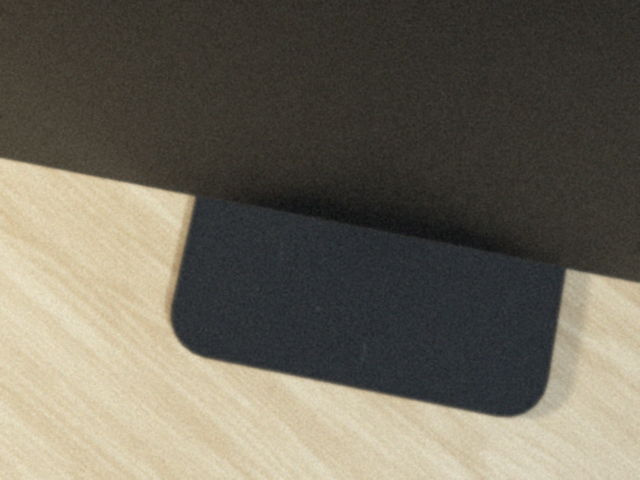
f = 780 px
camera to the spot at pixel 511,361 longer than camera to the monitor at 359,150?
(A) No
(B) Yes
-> B
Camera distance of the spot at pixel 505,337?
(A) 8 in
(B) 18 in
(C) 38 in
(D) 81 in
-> B
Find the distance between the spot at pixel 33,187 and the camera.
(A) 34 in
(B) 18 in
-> B
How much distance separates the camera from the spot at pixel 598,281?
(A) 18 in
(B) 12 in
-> A
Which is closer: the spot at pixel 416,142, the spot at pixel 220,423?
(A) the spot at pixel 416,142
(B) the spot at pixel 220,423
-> A
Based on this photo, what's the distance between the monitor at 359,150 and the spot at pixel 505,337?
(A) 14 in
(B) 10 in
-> B
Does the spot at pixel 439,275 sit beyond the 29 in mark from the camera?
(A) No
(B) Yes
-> A
